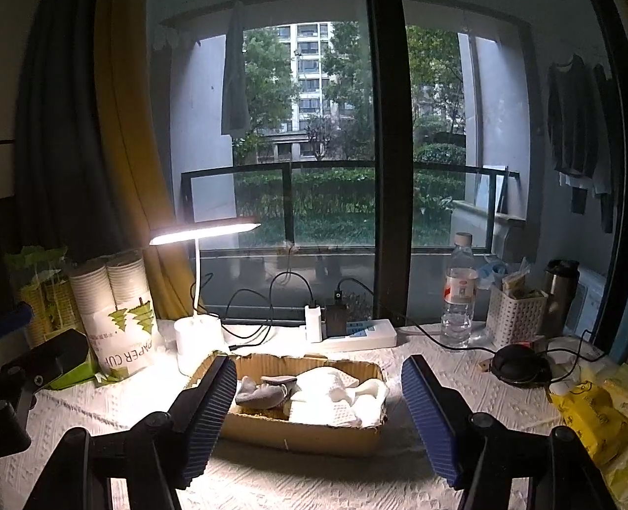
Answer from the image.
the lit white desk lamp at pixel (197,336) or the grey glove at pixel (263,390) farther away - The lit white desk lamp.
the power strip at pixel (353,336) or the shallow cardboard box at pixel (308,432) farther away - The power strip.
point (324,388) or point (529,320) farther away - Point (529,320).
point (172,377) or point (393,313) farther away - Point (393,313).
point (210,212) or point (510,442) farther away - Point (210,212).
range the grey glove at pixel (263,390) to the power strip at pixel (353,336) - 25 centimeters.
